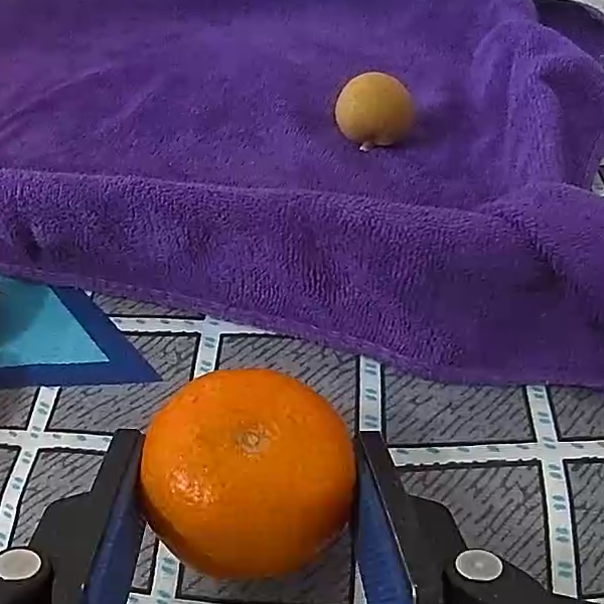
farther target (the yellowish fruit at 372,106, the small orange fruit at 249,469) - the yellowish fruit
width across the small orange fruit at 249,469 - 3.7 centimetres
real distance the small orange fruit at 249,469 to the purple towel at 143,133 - 17.2 centimetres
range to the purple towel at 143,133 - 23.8 centimetres
